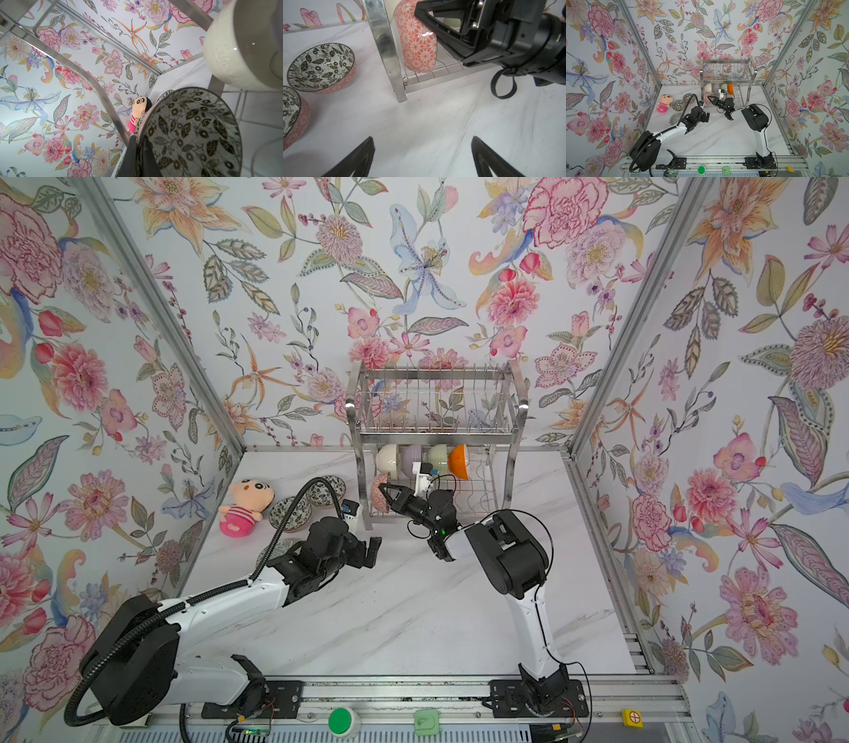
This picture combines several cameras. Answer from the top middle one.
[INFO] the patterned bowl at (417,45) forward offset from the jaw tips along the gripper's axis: 74 mm
